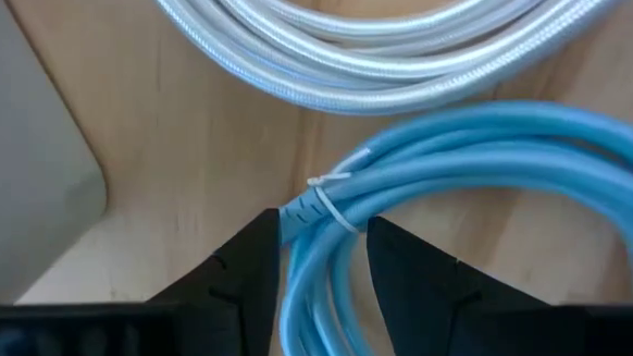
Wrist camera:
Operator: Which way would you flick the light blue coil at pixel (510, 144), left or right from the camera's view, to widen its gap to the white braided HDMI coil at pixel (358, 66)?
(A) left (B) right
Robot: B
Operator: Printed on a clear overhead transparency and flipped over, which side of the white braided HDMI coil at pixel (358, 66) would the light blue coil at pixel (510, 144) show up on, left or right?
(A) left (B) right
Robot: A
